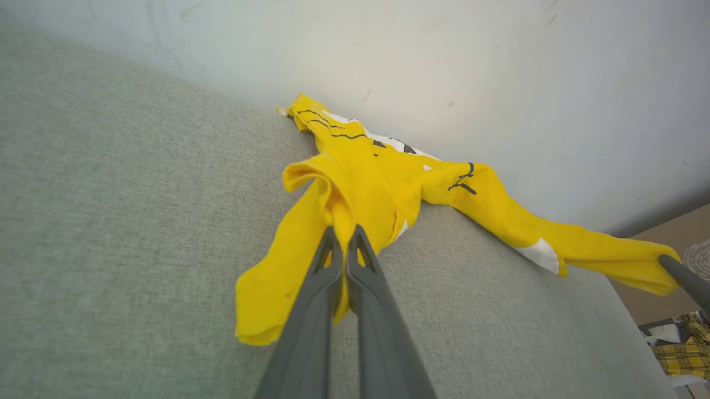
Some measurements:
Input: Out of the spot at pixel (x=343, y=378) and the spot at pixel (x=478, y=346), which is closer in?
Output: It looks like the spot at pixel (x=343, y=378) is nearer.
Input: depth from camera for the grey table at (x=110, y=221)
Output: Close to 0.130 m.
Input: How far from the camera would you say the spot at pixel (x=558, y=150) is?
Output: Maybe 0.492 m.
